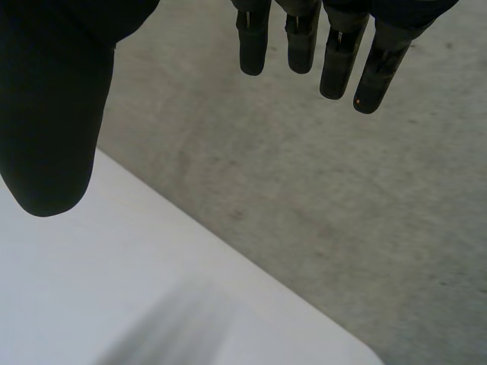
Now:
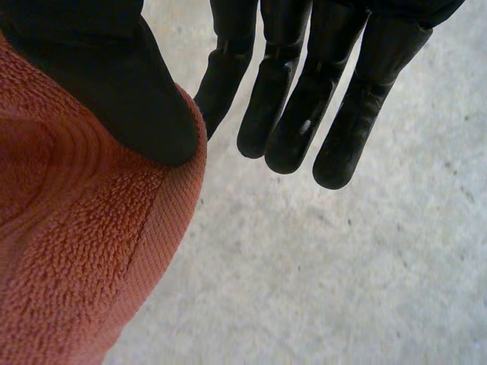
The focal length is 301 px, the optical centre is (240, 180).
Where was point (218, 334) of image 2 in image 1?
[304, 179]
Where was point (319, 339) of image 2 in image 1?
[409, 175]
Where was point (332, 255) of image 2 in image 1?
[427, 87]
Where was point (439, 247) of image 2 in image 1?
out of view
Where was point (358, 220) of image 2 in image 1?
[461, 42]
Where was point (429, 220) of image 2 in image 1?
out of view
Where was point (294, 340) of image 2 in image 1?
[382, 177]
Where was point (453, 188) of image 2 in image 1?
out of view
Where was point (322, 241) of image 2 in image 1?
[414, 73]
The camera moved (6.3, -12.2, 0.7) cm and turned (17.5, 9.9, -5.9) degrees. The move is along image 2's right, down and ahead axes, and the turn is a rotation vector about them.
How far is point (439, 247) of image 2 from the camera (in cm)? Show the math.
In image 1: out of view, so can't triangulate
Depth by eye ≈ 64.3 cm
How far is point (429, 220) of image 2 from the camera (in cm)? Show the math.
In image 1: out of view, so can't triangulate
Depth by eye ≈ 65.6 cm
